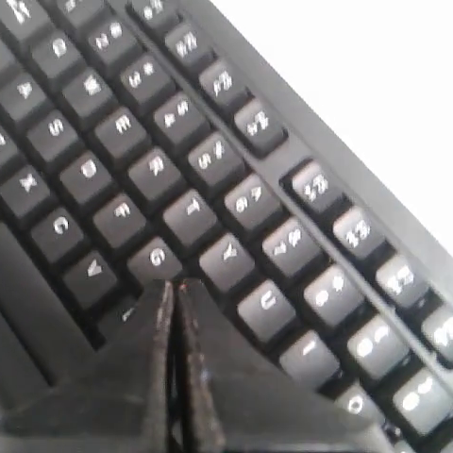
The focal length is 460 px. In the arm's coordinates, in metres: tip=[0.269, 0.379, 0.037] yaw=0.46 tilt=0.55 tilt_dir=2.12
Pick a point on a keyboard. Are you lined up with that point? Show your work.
Keyboard: at (70, 153)
Going straight down, the gripper lands at: (175, 329)
Error right in the image: about -0.038 m
Error up in the image: about 0.059 m
Image right, in the arm's axes = (cos(yaw), sin(yaw)) = (cos(0.46), sin(0.46)) = (0.896, 0.444)
Image up, in the arm's axes = (-sin(yaw), cos(yaw)) = (-0.444, 0.896)
Move = error right * image right + error up * image up = -0.038 * (0.896, 0.444) + 0.059 * (-0.444, 0.896) = (-0.060, 0.036) m
Target = tip + move = (0.269, 0.379) + (-0.060, 0.036) = (0.209, 0.415) m
Distance to move = sqrt((-0.060)^2 + 0.036^2) = 0.070 m
Lined up (within 0.02 m)? 0.070 >= 0.02, so no
